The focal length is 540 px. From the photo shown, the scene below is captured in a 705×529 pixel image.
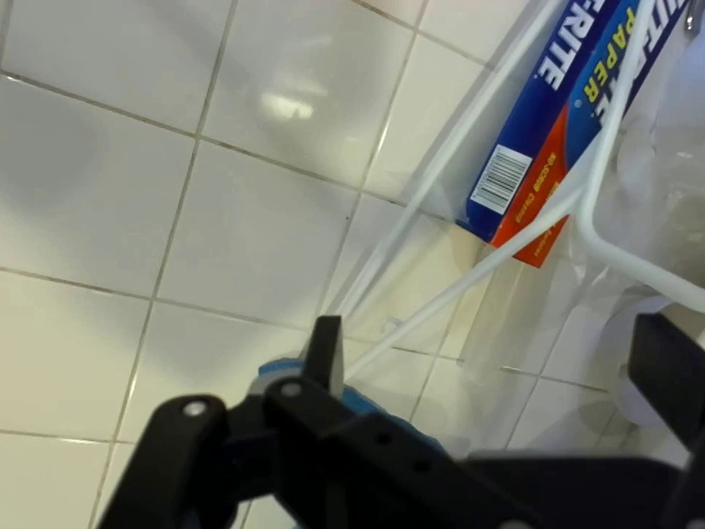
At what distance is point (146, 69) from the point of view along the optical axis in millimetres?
322

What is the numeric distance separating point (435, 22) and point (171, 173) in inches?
7.75

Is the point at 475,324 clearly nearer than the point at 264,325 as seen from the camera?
No

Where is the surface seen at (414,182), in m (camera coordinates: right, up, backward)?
(0.045, 0.059, -0.389)

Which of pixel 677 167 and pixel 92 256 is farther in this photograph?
pixel 677 167

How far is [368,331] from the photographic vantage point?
0.423 m

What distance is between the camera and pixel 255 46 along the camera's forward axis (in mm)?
332

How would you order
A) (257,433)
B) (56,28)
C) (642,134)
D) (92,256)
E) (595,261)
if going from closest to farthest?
(257,433), (56,28), (92,256), (642,134), (595,261)

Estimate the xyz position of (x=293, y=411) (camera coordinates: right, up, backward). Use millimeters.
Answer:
(-12, -29, -109)

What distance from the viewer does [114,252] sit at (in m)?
0.353

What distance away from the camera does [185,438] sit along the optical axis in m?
0.101

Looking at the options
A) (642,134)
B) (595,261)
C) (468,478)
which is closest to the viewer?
(468,478)

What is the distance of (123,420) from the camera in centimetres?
39.6

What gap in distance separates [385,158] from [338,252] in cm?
7.5

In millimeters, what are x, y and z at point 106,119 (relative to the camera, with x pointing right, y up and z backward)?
(-143, 84, -326)

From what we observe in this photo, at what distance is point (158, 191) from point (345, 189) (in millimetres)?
120

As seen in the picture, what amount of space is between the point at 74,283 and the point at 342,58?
22.2cm

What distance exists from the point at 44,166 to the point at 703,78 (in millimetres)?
454

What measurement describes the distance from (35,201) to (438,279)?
10.80 inches

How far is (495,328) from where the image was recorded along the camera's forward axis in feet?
1.484

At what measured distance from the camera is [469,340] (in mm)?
450

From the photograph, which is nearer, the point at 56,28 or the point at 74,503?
the point at 56,28

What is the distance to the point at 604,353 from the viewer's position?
19.39 inches
